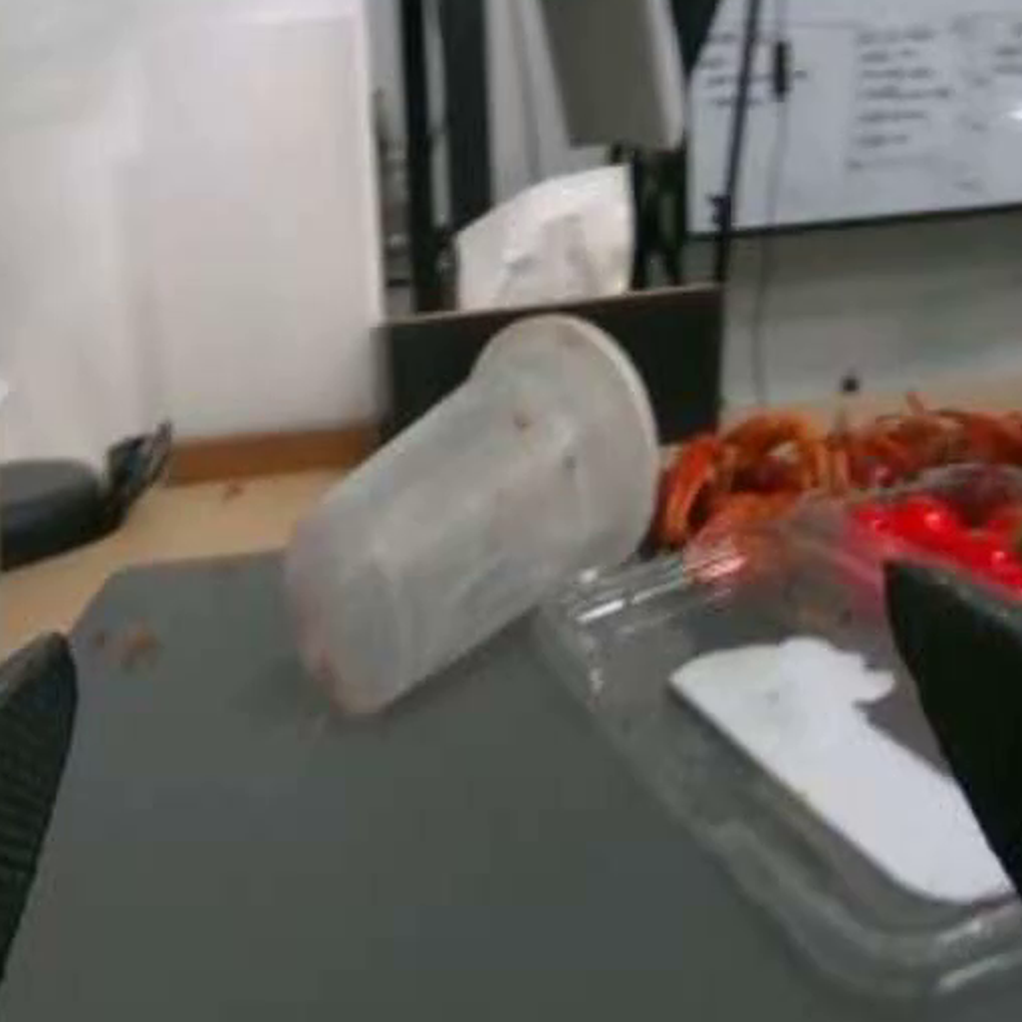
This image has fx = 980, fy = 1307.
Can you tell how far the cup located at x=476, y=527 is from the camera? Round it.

0.34 m

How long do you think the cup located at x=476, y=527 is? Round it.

0.16 m

